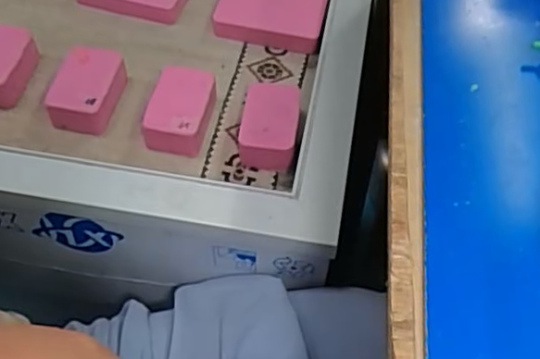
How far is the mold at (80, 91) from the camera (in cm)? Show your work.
Endpoints: (103, 49), (66, 130)
Actual size: about 7.6 cm
Size in pixels = sqrt((103 - 66)^2 + (130 - 49)^2) = 89 px
Focal length: about 620 px
Depth = focal length * actual size / size in pixels = 620 * 7.6 / 89 = 52.9 cm
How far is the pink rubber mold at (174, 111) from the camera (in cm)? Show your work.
Endpoints: (190, 67), (165, 152)
Actual size: about 7.5 cm
Size in pixels = sqrt((190 - 165)^2 + (152 - 67)^2) = 89 px
Depth = focal length * actual size / size in pixels = 620 * 7.5 / 89 = 52.2 cm
